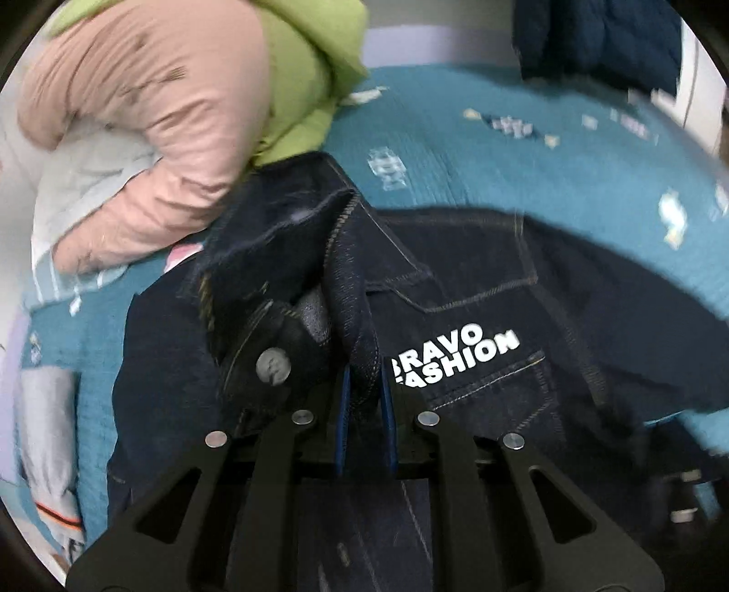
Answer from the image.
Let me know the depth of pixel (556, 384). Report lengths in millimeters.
That's 148 mm.
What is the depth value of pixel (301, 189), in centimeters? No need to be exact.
29 cm from the camera.
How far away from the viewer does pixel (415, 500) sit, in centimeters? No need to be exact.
The depth is 14 cm.
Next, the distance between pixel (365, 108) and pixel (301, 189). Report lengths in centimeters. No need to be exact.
Approximately 30 cm.
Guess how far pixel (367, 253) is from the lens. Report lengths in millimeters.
Depth: 231 mm.
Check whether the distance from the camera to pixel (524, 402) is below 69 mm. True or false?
false
